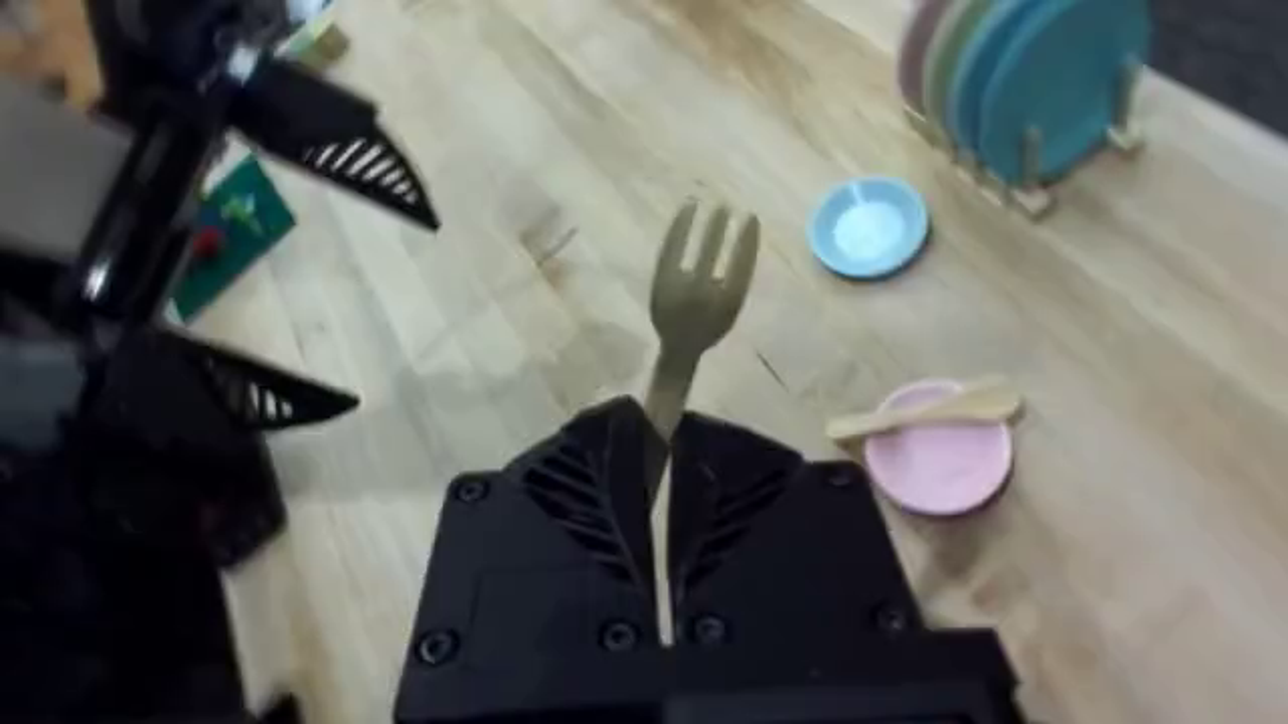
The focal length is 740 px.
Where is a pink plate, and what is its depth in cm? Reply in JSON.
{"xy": [936, 463], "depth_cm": 42.6}
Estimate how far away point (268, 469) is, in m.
0.633
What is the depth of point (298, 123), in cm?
33.1
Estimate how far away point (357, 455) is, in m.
0.607
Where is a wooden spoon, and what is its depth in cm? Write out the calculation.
Position in the image: (987, 403)
Edge pixels: (830, 423), (1021, 396)
Size in pixels = √((1021 − 830)² + (423 − 396)²) = 193 px
Actual size ≈ 10.6 cm
Depth = focal length × actual size ÷ size in pixels = 740 × 10.6 ÷ 193 = 40.6 cm
